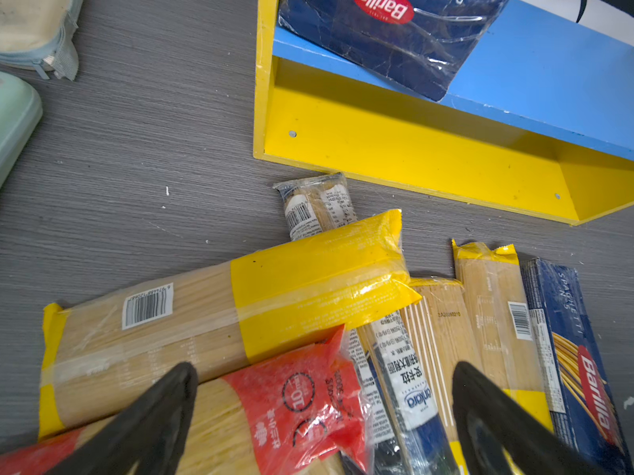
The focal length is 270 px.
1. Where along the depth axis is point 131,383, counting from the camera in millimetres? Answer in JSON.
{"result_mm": 193}
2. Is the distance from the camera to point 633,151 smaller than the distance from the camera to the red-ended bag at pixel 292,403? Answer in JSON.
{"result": false}
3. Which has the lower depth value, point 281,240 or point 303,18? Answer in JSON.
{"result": "point 303,18"}
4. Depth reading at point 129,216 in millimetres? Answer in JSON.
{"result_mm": 264}
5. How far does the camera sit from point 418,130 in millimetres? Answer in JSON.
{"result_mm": 388}
